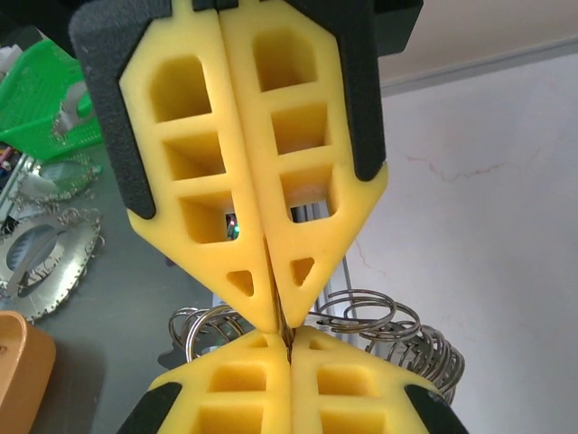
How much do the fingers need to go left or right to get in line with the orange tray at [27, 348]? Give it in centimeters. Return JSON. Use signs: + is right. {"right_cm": -30}
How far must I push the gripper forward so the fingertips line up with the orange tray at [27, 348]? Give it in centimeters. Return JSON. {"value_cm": 21}
